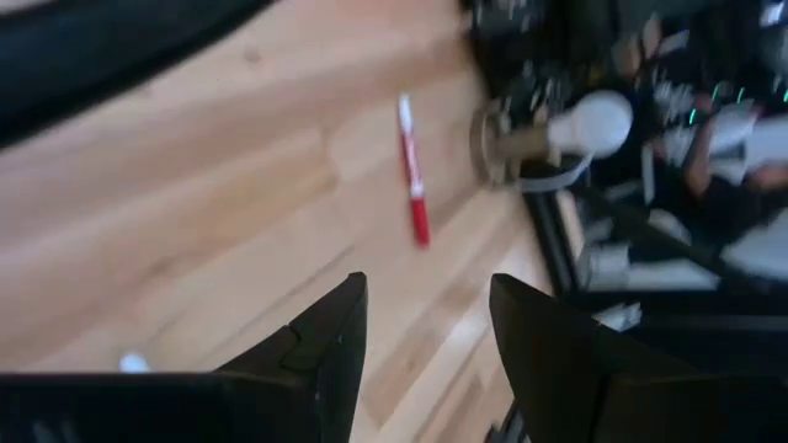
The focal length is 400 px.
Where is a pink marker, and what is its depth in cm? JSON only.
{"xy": [406, 117], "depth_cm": 36.5}
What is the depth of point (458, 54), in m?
0.460
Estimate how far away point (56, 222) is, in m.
0.173
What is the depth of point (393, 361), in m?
0.320
